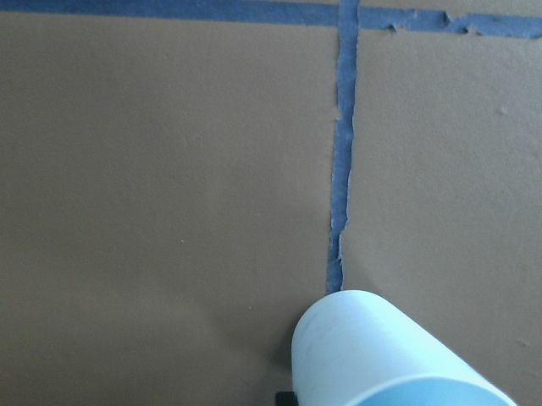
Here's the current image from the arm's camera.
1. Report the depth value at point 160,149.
approx. 18.4 centimetres
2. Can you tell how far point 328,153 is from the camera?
approx. 19.1 centimetres
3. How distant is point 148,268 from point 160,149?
approx. 5.8 centimetres
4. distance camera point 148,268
approx. 19.2 centimetres
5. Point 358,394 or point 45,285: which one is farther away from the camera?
point 45,285
